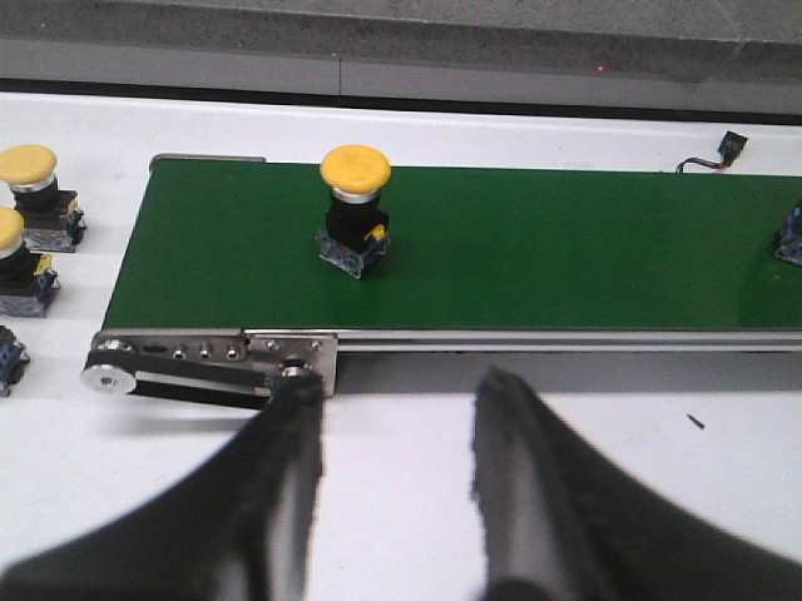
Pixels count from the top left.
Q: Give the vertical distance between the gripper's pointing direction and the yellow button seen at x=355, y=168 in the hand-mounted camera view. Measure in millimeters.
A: Up by 6 millimeters
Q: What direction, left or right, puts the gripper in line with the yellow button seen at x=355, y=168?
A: Left
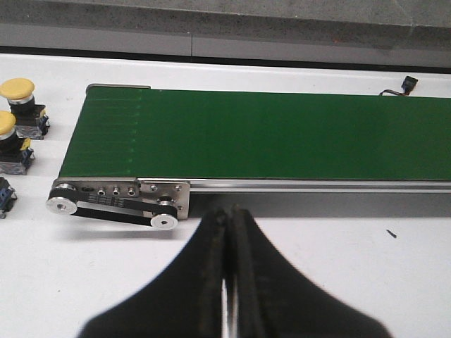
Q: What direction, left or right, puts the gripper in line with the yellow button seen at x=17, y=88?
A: Left
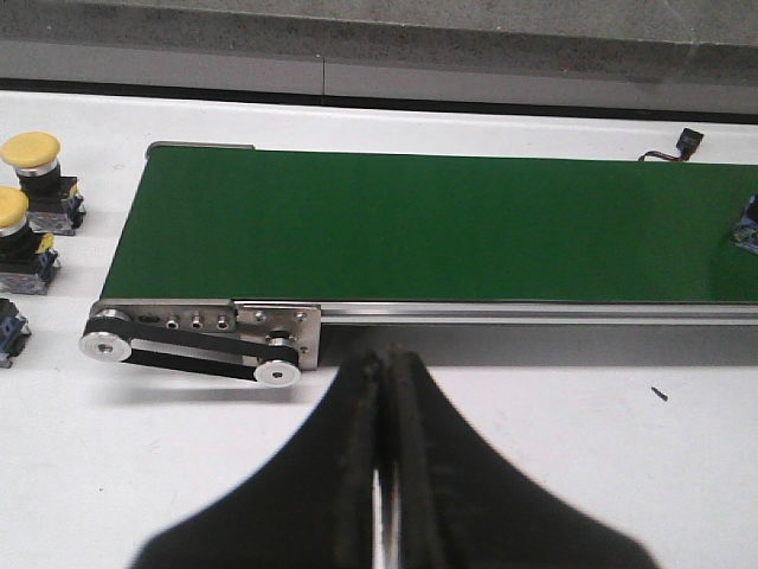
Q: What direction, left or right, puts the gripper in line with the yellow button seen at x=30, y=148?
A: Left
